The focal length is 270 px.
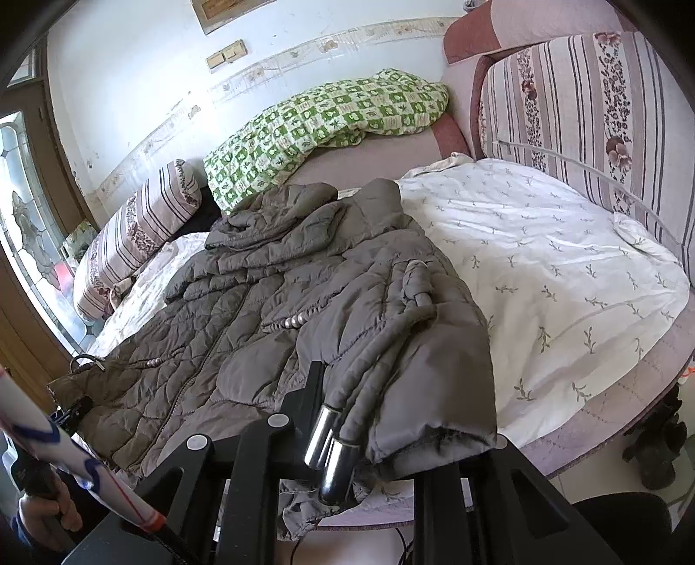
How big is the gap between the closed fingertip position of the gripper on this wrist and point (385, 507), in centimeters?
13.9

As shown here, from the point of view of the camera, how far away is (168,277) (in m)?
0.703

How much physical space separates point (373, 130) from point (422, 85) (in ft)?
0.849

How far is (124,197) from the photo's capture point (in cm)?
96.3

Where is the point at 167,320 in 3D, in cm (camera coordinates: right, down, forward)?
(-31.6, 3.7, 40.4)

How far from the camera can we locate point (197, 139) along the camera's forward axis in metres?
0.854

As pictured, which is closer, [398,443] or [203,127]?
[398,443]

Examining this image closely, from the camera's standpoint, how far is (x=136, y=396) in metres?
0.269

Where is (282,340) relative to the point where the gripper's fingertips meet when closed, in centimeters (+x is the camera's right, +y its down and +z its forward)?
(-6.1, 0.3, 12.6)

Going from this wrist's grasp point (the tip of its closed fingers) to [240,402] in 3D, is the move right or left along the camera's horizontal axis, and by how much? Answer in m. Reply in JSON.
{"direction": "left", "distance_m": 0.090}

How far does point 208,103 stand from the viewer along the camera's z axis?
76.6cm

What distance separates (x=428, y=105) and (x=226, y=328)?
75.0 centimetres

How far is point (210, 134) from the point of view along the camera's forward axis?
0.851 metres

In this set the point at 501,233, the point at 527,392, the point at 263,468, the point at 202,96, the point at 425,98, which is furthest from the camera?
the point at 202,96

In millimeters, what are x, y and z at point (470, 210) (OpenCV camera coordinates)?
(219, -154, 405)

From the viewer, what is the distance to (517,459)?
0.180ft

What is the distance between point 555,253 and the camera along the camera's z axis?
0.247 meters

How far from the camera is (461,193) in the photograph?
0.472 metres

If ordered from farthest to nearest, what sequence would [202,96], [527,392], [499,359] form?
[202,96] > [499,359] > [527,392]

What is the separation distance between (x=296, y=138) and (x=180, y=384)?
62.8 centimetres

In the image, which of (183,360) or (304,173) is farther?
(304,173)

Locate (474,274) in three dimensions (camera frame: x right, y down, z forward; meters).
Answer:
(0.149, -0.029, 0.276)

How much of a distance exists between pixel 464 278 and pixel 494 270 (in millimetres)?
37

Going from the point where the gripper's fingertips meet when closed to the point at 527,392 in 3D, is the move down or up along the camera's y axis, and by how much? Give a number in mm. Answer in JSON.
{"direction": "down", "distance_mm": 32}

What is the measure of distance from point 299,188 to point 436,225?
0.972 feet

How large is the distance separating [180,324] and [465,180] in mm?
644
